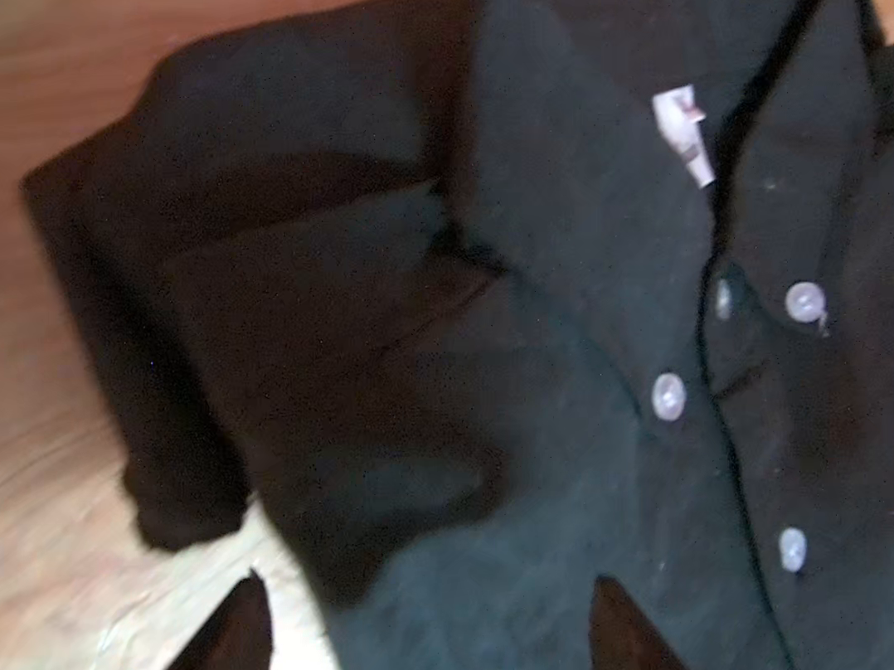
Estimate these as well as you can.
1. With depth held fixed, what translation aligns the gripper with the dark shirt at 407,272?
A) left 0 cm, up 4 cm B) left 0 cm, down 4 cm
A
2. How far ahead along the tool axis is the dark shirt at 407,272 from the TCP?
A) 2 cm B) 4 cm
B
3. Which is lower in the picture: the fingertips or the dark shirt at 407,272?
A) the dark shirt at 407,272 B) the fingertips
B
